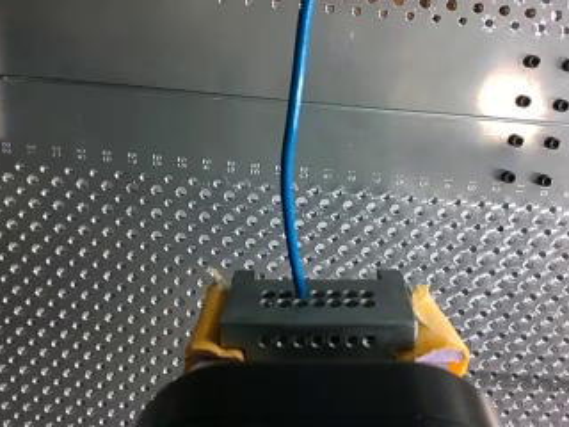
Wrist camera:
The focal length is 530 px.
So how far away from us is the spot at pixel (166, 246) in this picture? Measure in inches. 18.2
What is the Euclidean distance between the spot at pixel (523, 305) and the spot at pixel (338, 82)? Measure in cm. 25.4
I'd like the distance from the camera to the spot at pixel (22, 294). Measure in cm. 47.9
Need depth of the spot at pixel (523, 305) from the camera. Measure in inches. 18.4
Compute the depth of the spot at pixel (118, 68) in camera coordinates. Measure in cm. 42.3
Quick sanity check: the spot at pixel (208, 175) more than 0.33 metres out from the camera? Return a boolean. true
